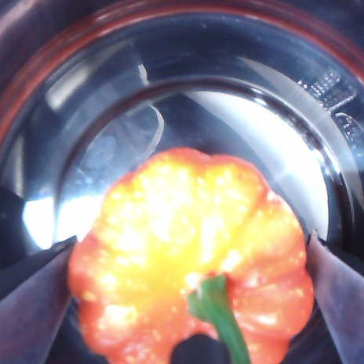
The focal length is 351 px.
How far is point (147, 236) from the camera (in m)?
0.097
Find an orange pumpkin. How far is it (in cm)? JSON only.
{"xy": [173, 224], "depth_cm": 9.7}
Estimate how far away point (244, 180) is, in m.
0.100
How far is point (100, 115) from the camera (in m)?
0.169
